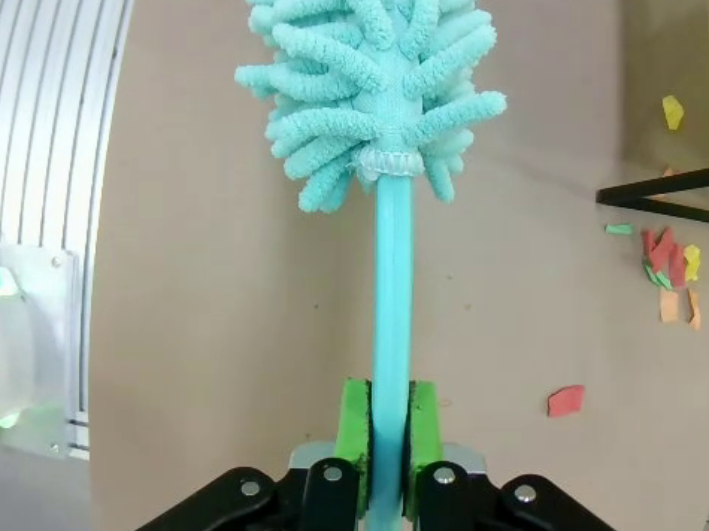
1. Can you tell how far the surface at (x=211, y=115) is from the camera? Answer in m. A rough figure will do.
0.40 m
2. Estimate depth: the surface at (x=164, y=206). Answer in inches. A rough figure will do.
16 in
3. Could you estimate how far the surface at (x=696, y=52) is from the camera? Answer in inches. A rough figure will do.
14 in
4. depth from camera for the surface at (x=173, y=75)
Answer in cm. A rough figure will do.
40 cm
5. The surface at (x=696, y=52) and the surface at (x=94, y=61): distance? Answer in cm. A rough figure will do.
61 cm
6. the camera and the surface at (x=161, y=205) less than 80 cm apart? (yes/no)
yes
